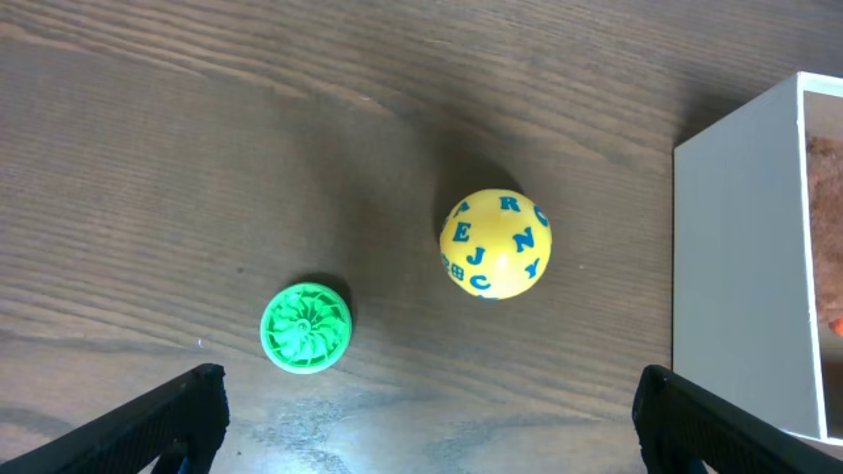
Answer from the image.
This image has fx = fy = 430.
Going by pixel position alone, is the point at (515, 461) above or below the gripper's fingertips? below
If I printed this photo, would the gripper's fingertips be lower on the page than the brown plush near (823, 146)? yes
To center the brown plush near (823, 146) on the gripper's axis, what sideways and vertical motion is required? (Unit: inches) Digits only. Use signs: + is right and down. 9.0, -0.5
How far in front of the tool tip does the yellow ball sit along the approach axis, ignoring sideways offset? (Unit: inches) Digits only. 5.3
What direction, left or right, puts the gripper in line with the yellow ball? right
